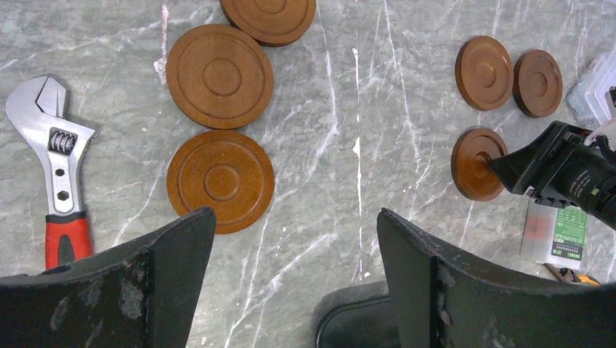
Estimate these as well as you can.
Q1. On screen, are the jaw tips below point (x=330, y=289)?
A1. no

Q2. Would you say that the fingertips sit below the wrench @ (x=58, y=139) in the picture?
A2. yes

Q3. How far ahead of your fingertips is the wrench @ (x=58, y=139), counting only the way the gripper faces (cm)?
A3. approximately 11.5 cm

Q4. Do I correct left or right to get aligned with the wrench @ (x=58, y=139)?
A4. left

